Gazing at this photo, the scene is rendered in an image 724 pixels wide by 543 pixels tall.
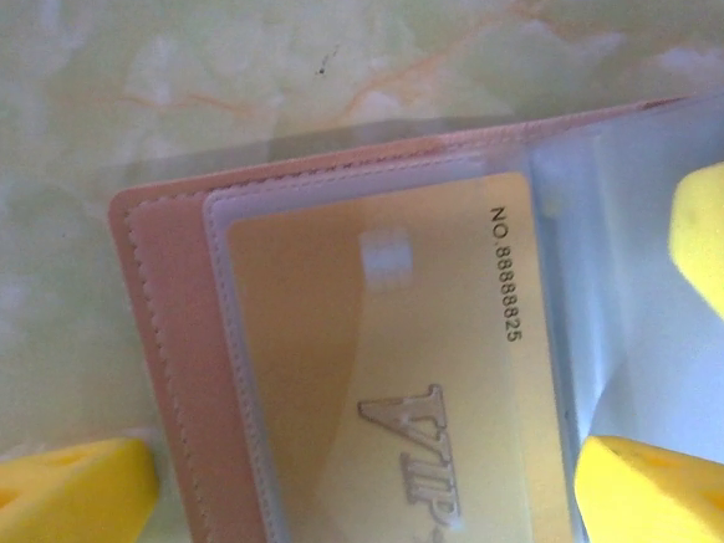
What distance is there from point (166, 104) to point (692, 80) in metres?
0.106

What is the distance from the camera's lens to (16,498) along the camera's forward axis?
0.219ft

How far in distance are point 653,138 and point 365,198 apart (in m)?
0.057

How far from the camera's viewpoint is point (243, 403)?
8.6 centimetres

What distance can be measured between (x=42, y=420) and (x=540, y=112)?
0.367 feet

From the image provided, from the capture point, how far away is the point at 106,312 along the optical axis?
88 millimetres

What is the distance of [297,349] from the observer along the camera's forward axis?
8.5 centimetres

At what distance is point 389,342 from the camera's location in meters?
0.088

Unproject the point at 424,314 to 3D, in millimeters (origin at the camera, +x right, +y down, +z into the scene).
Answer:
(11, 8, 89)

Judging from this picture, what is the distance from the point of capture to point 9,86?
0.083m

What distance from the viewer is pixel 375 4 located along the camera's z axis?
0.091 metres

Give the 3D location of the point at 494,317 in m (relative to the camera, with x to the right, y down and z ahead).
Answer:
(0.024, 0.009, 0.091)

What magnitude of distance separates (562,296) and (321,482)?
2.26 inches

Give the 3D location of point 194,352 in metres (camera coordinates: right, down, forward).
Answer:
(-0.029, 0.014, 0.085)

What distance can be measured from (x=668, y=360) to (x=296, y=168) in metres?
0.083

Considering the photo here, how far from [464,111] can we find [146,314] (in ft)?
0.231

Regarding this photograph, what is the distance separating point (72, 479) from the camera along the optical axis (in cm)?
7.2

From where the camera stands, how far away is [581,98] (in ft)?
0.325
